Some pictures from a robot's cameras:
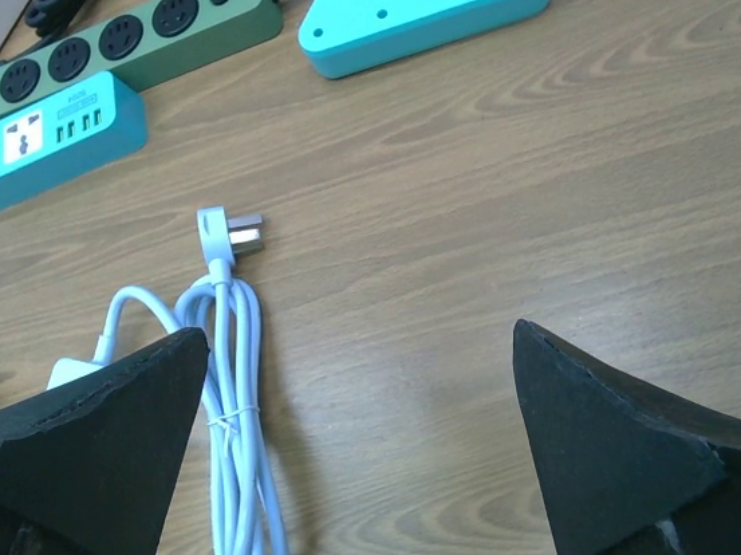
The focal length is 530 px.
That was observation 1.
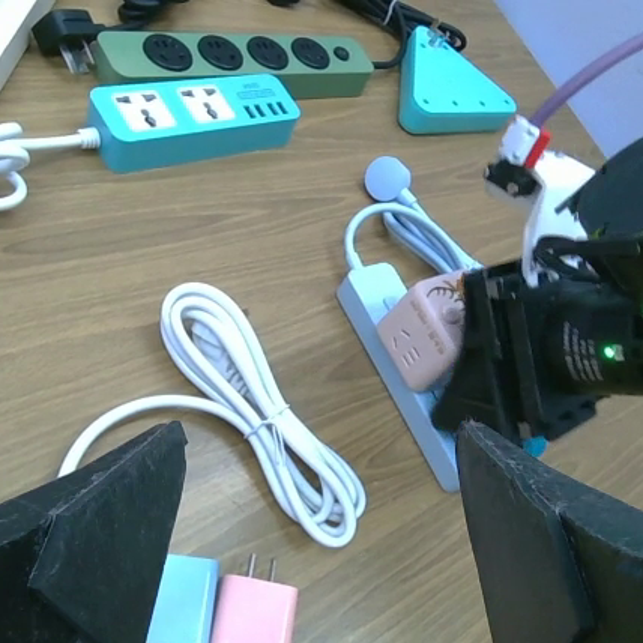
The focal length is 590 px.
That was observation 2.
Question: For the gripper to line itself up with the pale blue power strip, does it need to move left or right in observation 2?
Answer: left

